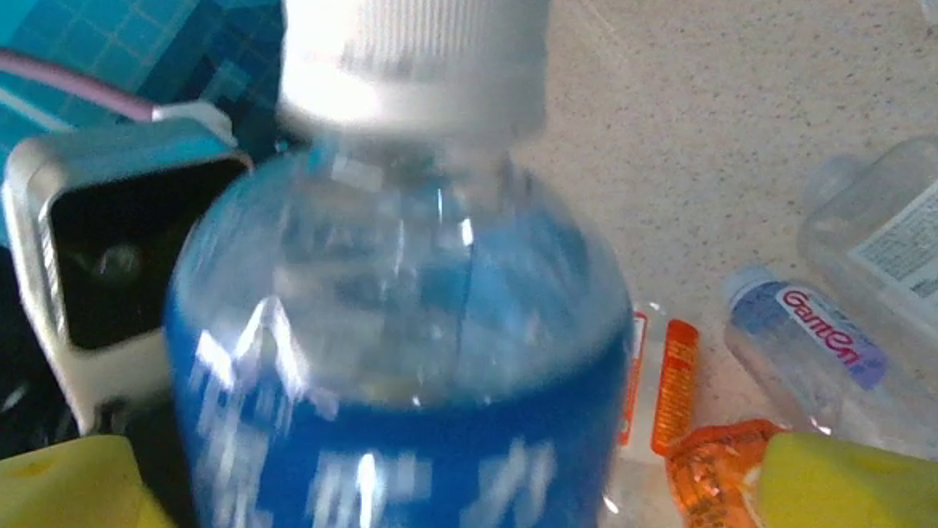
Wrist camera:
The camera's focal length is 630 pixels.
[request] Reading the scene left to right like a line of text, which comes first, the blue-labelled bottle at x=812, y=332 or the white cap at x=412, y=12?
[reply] the white cap
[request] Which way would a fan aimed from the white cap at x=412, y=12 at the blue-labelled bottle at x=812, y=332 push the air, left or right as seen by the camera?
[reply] right
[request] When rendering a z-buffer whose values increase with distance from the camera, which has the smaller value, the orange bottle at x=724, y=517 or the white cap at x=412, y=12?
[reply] the white cap
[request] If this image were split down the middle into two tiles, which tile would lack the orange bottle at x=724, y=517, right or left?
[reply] left
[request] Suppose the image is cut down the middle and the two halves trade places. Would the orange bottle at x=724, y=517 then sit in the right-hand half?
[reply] no
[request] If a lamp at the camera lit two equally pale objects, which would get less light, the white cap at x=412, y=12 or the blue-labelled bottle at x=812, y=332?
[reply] the blue-labelled bottle
